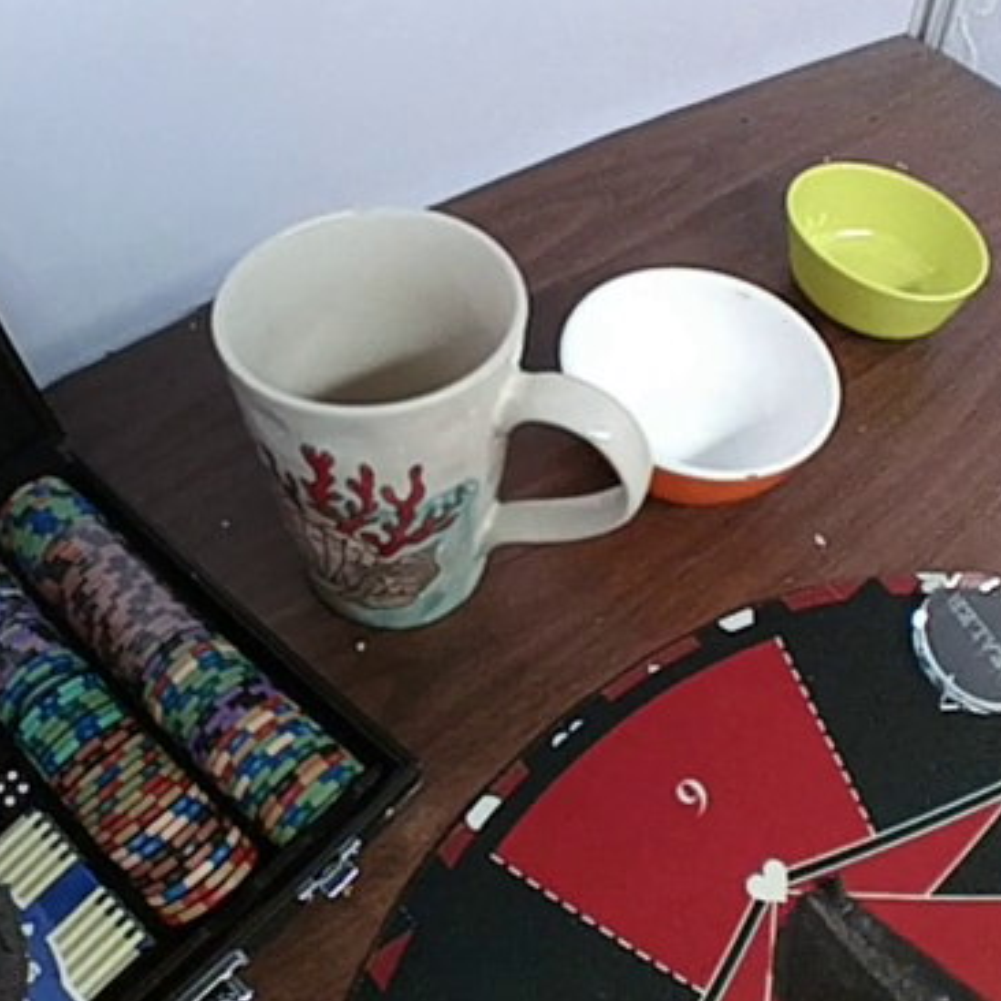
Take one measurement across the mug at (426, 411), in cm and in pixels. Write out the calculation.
Physical size ≈ 12.8 cm
Edges: (325, 216), (496, 546)
Size in pixels = sqrt((496 - 325)^2 + (546 - 216)^2) = 372 px
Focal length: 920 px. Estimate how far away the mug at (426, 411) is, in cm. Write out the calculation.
Depth = focal length * physical size / size in pixels = 920 * 12.8 / 372 = 31.7 cm
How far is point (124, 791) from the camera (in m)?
0.277
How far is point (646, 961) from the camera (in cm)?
26.9
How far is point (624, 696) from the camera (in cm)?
32.9
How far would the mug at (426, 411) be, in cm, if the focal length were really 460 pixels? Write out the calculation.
Depth = focal length * physical size / size in pixels = 460 * 12.8 / 372 = 15.8 cm
